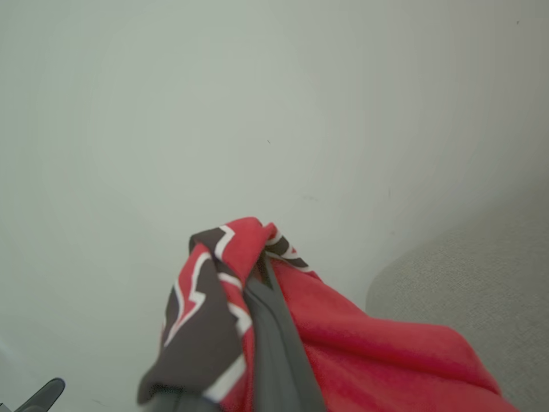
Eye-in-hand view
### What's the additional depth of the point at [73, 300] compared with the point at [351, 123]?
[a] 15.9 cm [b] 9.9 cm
[b] 9.9 cm

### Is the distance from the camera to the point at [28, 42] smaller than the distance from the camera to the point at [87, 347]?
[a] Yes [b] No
[a] Yes

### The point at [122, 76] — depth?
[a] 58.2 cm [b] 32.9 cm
[a] 58.2 cm

